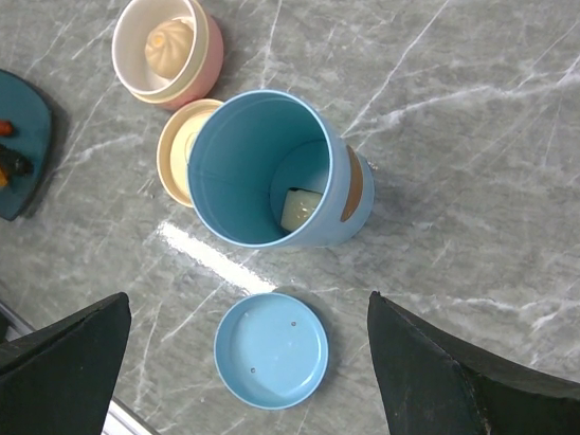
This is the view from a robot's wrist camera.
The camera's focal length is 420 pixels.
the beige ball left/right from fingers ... 0.091 m left
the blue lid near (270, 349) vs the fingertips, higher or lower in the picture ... Lower
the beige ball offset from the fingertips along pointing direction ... 0.356 m
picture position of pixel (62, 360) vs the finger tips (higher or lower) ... Lower
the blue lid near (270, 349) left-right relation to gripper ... Right
